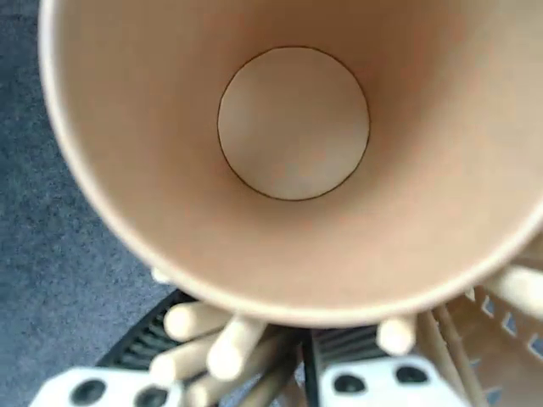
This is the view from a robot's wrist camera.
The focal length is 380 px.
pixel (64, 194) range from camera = 26.0cm
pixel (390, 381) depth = 7.3cm
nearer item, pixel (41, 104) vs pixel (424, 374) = Pixel (424, 374)
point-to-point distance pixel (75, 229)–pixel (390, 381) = 24.6cm
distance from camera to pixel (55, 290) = 27.3cm
